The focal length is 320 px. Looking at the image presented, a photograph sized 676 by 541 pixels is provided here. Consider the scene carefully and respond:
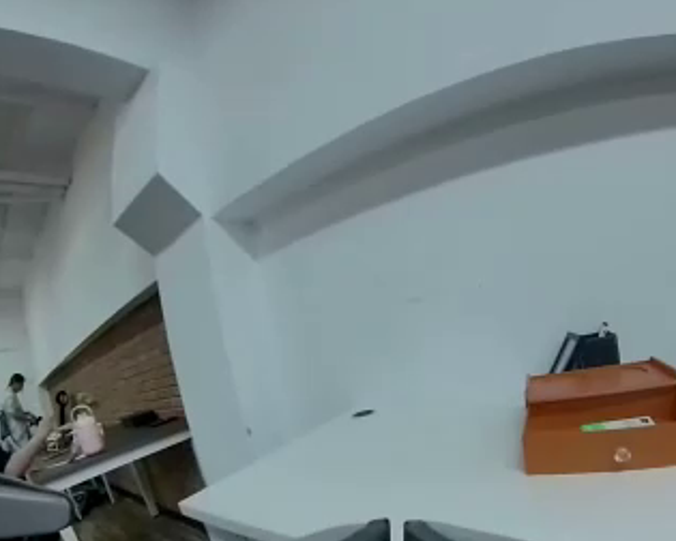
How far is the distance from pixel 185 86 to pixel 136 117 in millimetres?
228

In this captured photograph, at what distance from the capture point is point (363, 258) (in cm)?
102.9

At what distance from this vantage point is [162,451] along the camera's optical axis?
6.364 feet

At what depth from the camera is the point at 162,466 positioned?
1966 mm

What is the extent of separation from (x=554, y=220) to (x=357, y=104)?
60.0cm

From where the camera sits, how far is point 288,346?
3.907 feet

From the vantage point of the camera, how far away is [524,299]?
0.748 metres

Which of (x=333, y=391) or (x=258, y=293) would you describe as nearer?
(x=333, y=391)

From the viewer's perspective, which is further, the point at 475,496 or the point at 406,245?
the point at 406,245

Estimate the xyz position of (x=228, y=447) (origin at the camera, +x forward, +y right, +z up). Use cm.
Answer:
(112.7, -45.0, -66.0)

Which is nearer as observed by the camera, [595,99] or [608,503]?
[608,503]

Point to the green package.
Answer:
[621,423]

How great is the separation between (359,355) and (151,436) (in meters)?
1.265

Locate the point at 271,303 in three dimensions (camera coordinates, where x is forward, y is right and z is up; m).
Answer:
(1.250, -0.255, -0.121)

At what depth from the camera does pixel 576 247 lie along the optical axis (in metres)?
0.688

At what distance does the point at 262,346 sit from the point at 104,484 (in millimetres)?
3204

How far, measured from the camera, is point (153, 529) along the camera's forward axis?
6.135 feet

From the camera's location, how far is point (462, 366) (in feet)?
2.701
